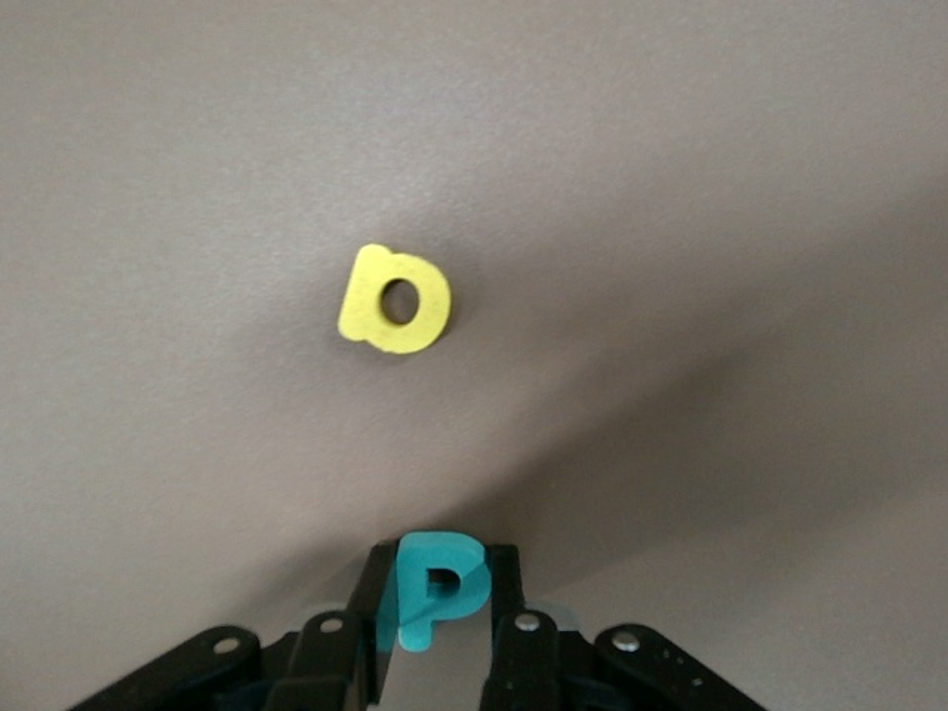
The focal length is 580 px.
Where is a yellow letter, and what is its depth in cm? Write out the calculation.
Pixel: (363, 322)
Opposite edges: (347, 287), (446, 318)
Span in pixels = sqrt((446 - 347)^2 + (318 - 287)^2) = 104 px
True span ≈ 2.5 cm
Distance from the camera = focal length * true span / span in pixels = 580 * 2.5 / 104 = 13.9 cm
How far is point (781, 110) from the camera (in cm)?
13.9
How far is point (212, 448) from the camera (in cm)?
15.2
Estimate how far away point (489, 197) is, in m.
0.14
